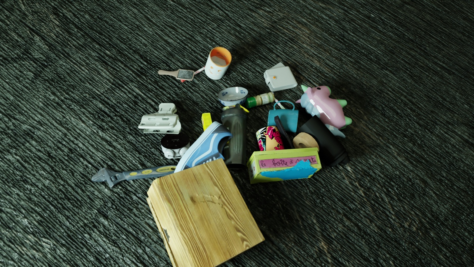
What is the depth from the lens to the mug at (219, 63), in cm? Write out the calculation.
Edge pixels: (224, 47), (211, 79)
Real size across the line of sight ≈ 12.7 cm
Size in pixels = √((224 - 211)² + (79 - 47)²) = 35 px
Focal length ≈ 340 px
Depth = focal length · real size / size in pixels = 340 · 12.7 / 35 = 123.4 cm
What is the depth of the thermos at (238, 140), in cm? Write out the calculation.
Edge pixels: (236, 104), (232, 168)
Real size across the line of sight ≈ 22.1 cm
Size in pixels = √((236 - 232)² + (168 - 104)²) = 64 px
Depth = focal length · real size / size in pixels = 340 · 22.1 / 64 = 117.4 cm
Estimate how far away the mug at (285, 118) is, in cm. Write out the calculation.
Edge pixels: (285, 100), (285, 130)
Real size across the line of sight ≈ 11.0 cm
Size in pixels = 130 - 100 = 30 px
Depth = focal length · real size / size in pixels = 340 · 11.0 / 30 = 124.7 cm
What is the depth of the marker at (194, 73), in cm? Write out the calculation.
Edge pixels: (180, 81), (204, 68)
Real size across the line of sight ≈ 10.6 cm
Size in pixels = √((204 - 180)² + (81 - 68)²) = 27 px
Depth = focal length · real size / size in pixels = 340 · 10.6 / 27 = 133.5 cm
